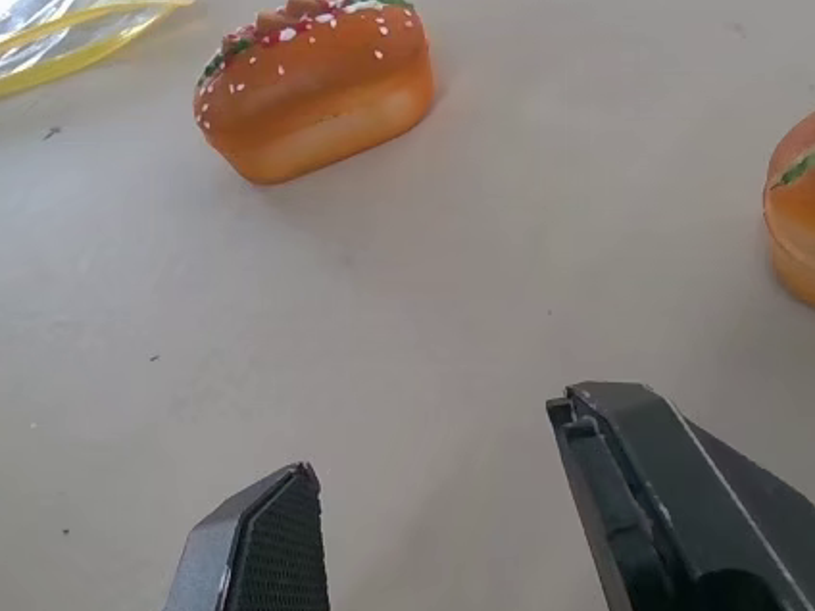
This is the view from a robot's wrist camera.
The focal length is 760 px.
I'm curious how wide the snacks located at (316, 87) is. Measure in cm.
Around 4.7 centimeters across.
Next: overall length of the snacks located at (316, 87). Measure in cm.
Looks like 7.3 centimeters.
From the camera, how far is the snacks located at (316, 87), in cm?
It's roughly 21.9 centimeters from the lens.
